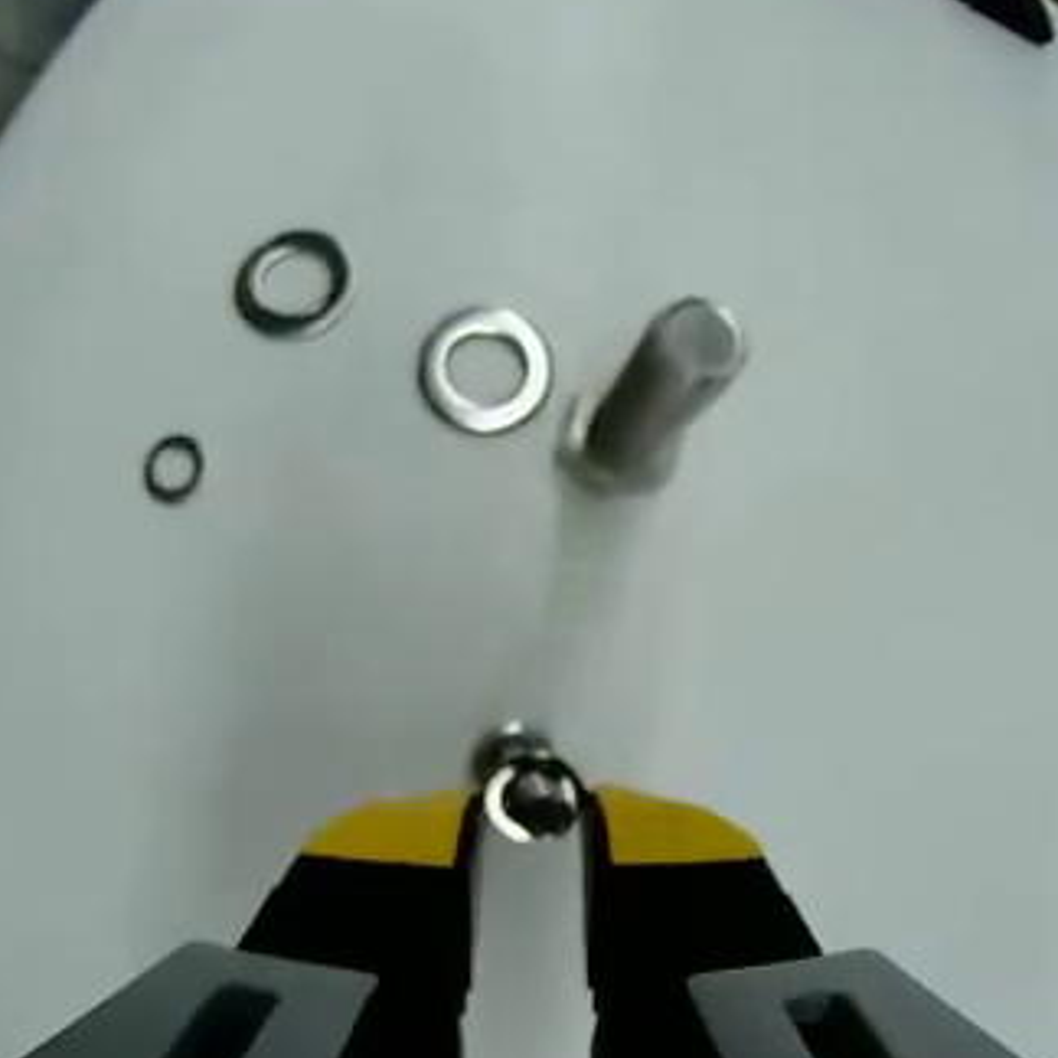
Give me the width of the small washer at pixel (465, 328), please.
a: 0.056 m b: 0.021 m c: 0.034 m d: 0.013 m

c

